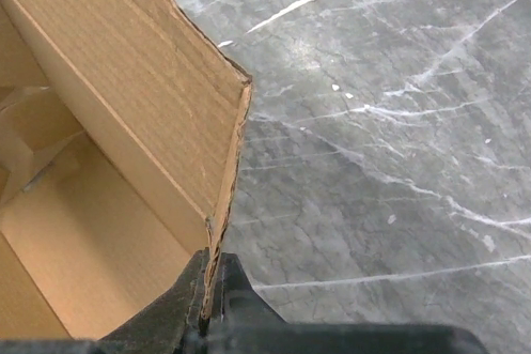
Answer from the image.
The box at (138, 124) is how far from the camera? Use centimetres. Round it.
Depth: 14 cm.
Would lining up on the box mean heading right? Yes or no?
No
